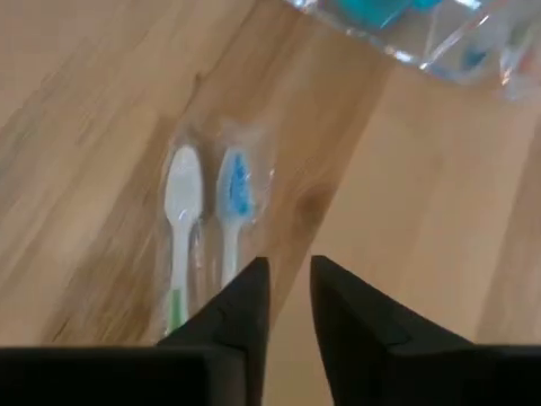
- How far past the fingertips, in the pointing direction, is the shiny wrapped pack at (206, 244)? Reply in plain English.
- The forward offset of the shiny wrapped pack at (206, 244) from the gripper's fingertips along the approach axis is 1.5 inches.
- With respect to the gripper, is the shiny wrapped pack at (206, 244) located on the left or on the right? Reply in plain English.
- For alignment with the shiny wrapped pack at (206, 244), the direction of travel is left.
